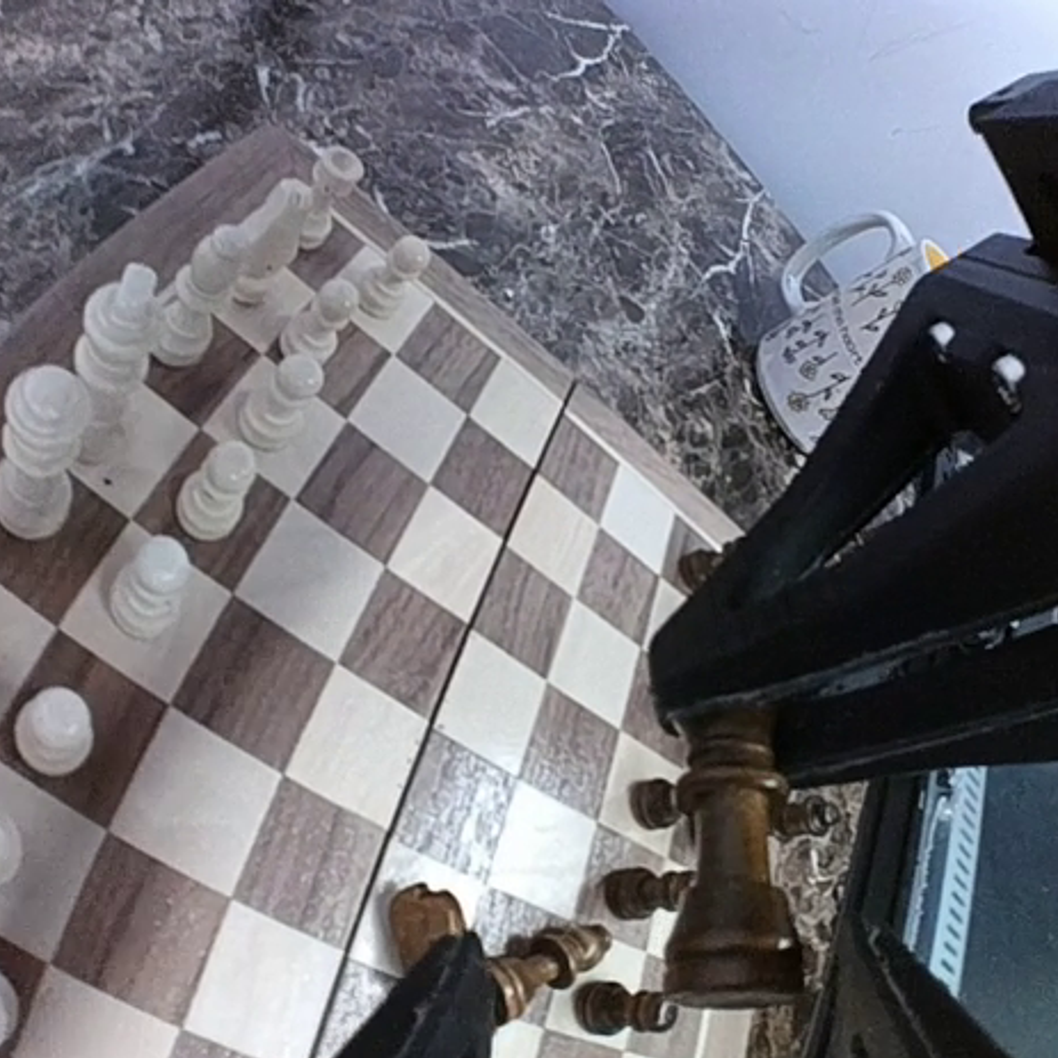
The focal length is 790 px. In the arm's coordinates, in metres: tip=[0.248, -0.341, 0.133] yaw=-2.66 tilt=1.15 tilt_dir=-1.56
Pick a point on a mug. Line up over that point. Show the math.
Mug: pixel (810, 355)
Spot straight below the gripper: (665, 968)
Error right in the image ≈ 0.194 m
Error up in the image ≈ 0.294 m
Image right, in the arm's axes = (cos(yaw), sin(yaw)) = (cos(-2.66), sin(-2.66)) = (-0.886, -0.463)
Image up, in the arm's axes = (-sin(yaw), cos(yaw)) = (0.463, -0.886)
Move = error right × image right + error up × image up = 0.194 × (-0.886, -0.463) + 0.294 × (0.463, -0.886) = (-0.036, -0.350) m
Target = tip + move = (0.248, -0.341) + (-0.036, -0.350) = (0.212, -0.691) m
Length of the move = √((-0.036)² + (-0.350)²) = 0.352 m
Lined up before the move (within 0.02 m)? 0.352 ≥ 0.02, so no
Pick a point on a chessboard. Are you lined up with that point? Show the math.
Chessboard: pixel (394, 695)
Spot straight below the gripper: (665, 968)
Error right in the image ≈ 0.002 m
Error up in the image ≈ 0.063 m
Image right, in the arm's axes = (cos(yaw), sin(yaw)) = (cos(-2.66), sin(-2.66)) = (-0.886, -0.463)
Image up, in the arm's axes = (-sin(yaw), cos(yaw)) = (0.463, -0.886)
Move = error right × image right + error up × image up = 0.002 × (-0.886, -0.463) + 0.063 × (0.463, -0.886) = (0.027, -0.057) m
Target = tip + move = (0.248, -0.341) + (0.027, -0.057) = (0.275, -0.398) m
Length of the move = √(0.027² + (-0.057)²) = 0.063 m
Lined up (within 0.02 m)? 0.063 ≥ 0.02, so no
